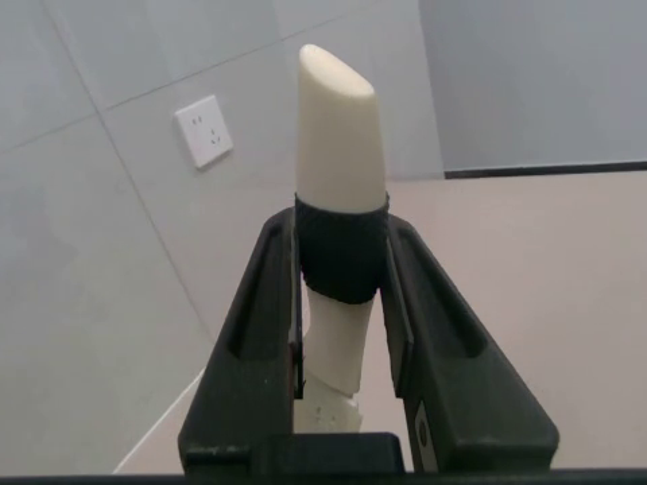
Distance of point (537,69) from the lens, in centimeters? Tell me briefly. 177.4 cm, roughly.
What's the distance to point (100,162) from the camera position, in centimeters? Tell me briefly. About 49.2 cm.
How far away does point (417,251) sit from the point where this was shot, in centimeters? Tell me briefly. About 10.0 cm.
